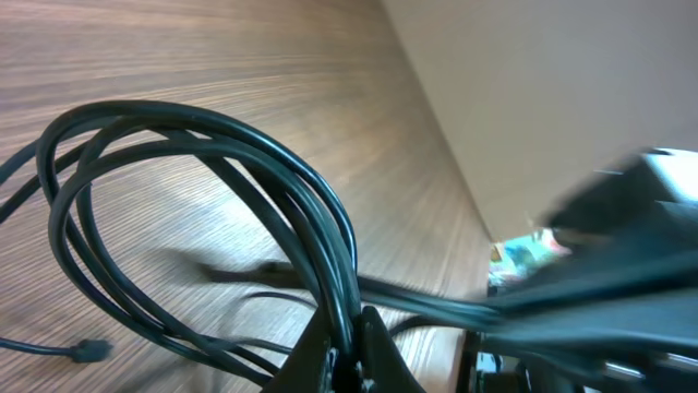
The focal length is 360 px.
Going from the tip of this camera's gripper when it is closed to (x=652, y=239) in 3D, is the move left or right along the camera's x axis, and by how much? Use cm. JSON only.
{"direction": "right", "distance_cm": 9.3}

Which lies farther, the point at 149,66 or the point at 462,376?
the point at 462,376

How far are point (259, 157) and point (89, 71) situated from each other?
22.7 cm

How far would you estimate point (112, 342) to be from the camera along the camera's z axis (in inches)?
7.63

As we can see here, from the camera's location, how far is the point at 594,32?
27.55 inches

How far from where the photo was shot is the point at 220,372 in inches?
9.36

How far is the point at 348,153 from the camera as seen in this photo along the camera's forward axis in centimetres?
47.0

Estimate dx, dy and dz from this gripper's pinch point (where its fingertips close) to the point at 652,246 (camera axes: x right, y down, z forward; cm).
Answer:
(9.2, -1.9, 1.0)

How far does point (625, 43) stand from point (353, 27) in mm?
538

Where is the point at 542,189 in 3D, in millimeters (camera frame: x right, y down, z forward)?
(463, -20, 846)

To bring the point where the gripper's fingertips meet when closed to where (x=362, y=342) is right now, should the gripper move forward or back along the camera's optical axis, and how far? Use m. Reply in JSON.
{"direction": "back", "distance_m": 0.023}

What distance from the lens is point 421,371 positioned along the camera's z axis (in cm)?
44.6

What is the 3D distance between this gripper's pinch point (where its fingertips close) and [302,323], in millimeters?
233

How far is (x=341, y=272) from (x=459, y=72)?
84.4 cm

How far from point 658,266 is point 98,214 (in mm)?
262

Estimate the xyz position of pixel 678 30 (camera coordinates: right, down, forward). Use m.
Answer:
(0.614, -0.312, 0.655)

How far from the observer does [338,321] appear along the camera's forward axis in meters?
0.079

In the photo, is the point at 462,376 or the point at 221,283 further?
the point at 462,376

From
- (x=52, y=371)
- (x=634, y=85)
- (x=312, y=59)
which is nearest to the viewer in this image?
(x=52, y=371)

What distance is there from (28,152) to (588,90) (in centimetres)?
89.3

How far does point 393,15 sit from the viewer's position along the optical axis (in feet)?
2.754

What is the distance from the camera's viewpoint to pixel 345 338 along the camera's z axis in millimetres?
77

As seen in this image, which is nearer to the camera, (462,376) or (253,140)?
(253,140)

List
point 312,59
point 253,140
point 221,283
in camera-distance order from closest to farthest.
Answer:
1. point 253,140
2. point 221,283
3. point 312,59

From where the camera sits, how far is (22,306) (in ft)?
0.556

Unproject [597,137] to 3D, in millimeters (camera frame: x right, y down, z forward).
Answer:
(538, -132, 763)

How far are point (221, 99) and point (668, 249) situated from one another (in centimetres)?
31.8
